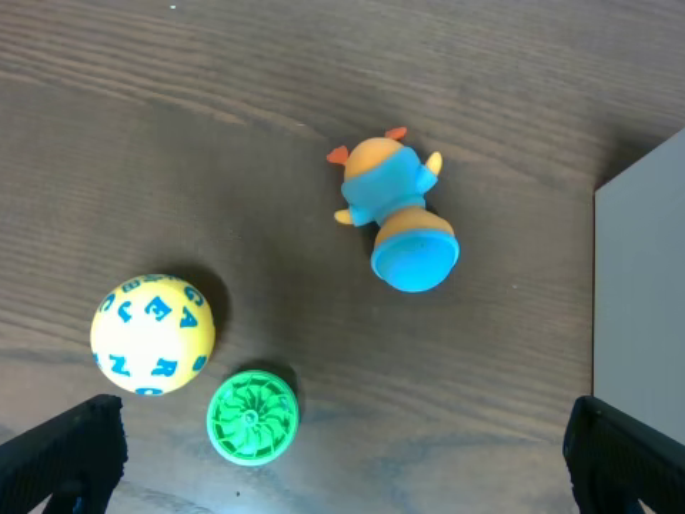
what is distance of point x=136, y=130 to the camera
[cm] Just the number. 33.3
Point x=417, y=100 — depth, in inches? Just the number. 14.2
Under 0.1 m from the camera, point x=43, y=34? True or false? False
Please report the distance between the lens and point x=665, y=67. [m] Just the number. 0.389
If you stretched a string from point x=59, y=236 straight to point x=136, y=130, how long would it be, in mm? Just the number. 91
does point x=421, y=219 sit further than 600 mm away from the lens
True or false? False
